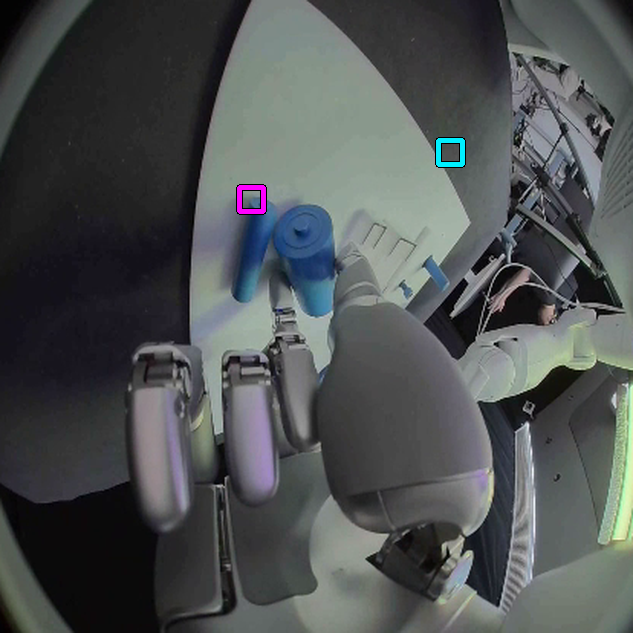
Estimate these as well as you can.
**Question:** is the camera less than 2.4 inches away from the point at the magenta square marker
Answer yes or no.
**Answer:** no

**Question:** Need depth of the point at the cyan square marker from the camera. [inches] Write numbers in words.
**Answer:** six inches

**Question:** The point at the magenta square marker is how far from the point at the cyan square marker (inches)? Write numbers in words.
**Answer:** seven inches

